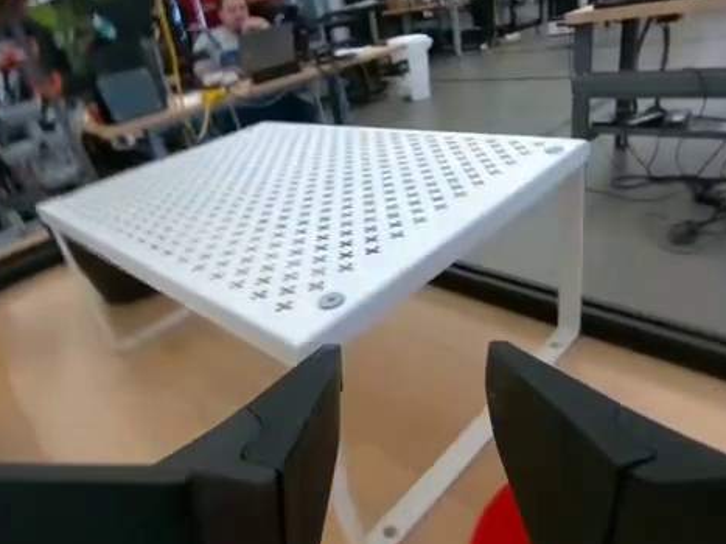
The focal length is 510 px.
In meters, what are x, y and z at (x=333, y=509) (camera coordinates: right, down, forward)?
(-0.016, 0.124, 0.261)

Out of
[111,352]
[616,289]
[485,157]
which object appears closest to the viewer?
[485,157]

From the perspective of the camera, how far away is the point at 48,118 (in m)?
2.035

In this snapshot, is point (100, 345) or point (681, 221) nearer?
point (100, 345)

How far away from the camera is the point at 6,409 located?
1.283 ft

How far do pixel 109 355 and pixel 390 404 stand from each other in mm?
264

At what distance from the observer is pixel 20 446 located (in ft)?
1.146

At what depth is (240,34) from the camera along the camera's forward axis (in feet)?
8.825

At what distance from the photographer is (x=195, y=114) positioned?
2414mm

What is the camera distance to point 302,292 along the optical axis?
19.3 cm

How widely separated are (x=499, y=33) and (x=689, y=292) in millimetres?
5763

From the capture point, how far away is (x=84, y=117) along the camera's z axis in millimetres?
2185

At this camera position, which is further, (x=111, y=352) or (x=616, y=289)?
(x=616, y=289)

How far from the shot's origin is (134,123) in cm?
229.0

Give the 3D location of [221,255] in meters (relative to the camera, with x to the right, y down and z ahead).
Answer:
(-0.067, -0.008, 0.238)

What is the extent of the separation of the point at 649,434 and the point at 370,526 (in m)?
0.218

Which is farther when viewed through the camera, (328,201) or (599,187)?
(599,187)

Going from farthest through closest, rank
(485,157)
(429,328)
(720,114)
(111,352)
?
(720,114)
(111,352)
(429,328)
(485,157)

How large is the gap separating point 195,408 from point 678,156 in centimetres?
270.4

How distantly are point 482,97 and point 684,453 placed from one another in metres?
4.846

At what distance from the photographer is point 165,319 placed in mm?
470

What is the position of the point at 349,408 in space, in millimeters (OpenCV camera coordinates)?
(-9, 89, 328)
